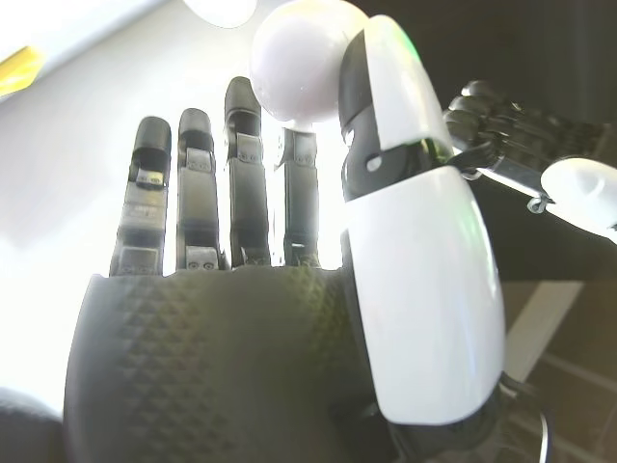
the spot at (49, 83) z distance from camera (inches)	10.9
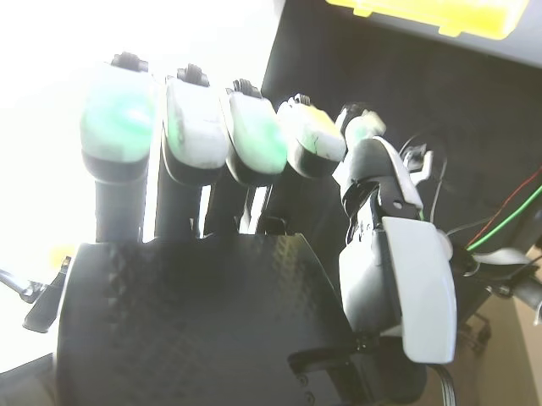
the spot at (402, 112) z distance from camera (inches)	24.7
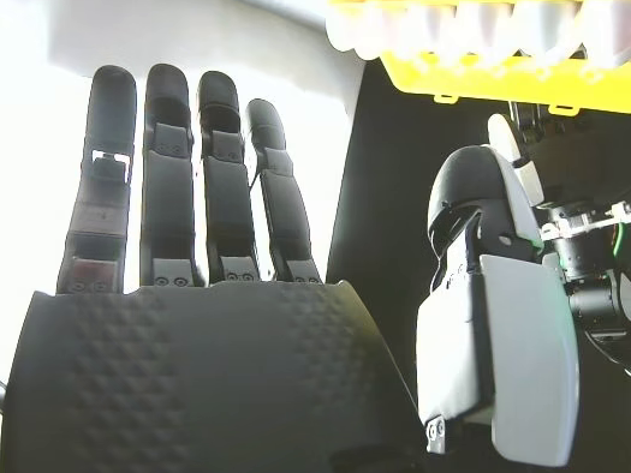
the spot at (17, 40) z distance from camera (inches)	13.5
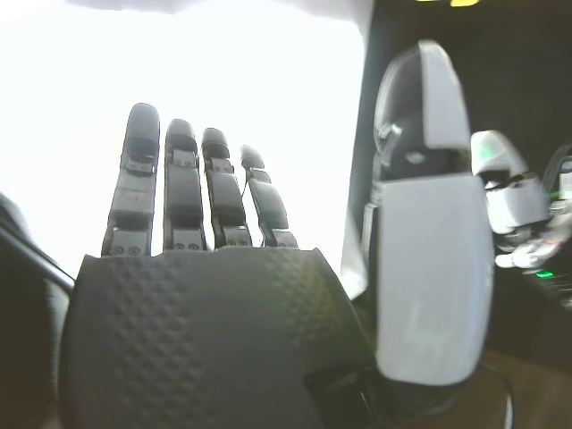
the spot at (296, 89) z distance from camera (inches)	17.1
